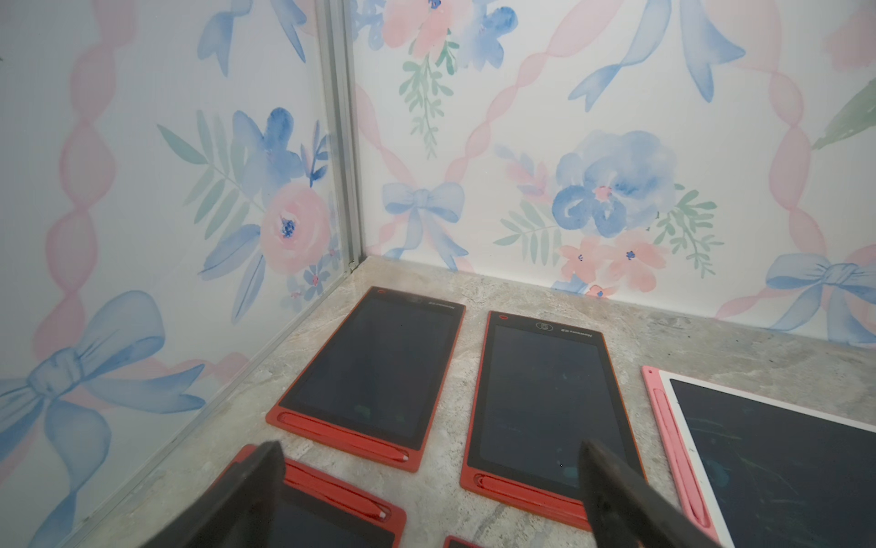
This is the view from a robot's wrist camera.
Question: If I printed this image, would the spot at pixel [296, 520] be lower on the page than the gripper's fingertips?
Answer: yes

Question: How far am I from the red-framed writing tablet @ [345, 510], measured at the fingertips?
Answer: 0.168 m

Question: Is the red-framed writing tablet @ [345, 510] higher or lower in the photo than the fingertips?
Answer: lower

